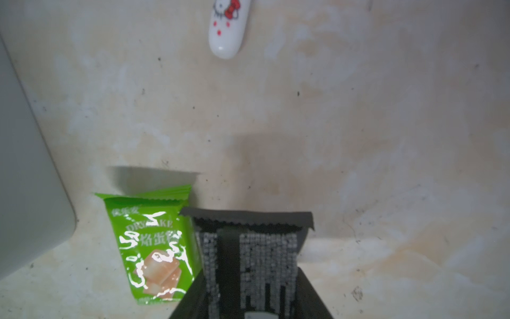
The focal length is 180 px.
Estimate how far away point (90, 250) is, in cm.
12.4
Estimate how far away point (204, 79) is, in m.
0.095
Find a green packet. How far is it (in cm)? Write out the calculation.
Position in the image: (156, 243)
Opposite edges: (143, 193), (158, 303)
Size in the image = √((158 − 143)² + (303 − 193)²) = 111 px
Actual size ≈ 6.5 cm
Distance from the camera = focal length × actual size / size in the image = 180 × 6.5 / 111 = 10.5 cm
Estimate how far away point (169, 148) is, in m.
0.104
